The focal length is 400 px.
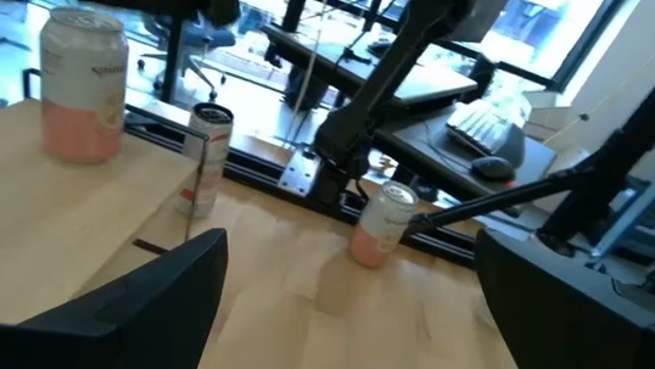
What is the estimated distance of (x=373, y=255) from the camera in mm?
587

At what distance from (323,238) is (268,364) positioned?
0.240 meters

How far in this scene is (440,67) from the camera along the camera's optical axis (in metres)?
1.328

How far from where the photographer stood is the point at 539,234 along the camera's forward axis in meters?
0.540

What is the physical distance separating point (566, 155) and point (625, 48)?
77.3 centimetres

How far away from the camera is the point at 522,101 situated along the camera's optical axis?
10.161 feet

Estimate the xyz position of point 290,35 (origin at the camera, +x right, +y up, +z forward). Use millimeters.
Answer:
(-100, 396, 1038)

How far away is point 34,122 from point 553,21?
141.13 inches

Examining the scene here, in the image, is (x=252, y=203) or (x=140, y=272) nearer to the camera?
(x=140, y=272)

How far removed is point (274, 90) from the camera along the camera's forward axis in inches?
134.66

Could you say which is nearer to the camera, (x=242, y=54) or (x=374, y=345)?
(x=374, y=345)

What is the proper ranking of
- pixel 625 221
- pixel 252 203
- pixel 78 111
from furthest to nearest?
pixel 625 221, pixel 252 203, pixel 78 111

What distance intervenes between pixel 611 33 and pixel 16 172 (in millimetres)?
3475

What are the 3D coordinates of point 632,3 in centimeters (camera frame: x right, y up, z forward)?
(204.6, 121.9, 267.1)

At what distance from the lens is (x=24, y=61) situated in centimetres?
238.8

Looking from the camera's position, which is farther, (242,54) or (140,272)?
(242,54)

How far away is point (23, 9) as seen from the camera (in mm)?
2990

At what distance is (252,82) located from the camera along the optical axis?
3.425 metres

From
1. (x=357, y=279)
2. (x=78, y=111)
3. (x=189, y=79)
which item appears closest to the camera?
(x=78, y=111)

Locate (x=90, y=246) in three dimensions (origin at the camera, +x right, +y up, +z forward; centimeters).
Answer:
(-17.2, -4.5, 27.9)

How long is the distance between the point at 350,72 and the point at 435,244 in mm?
463

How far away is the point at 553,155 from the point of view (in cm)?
122.5

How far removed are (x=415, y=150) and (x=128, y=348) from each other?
0.859 metres
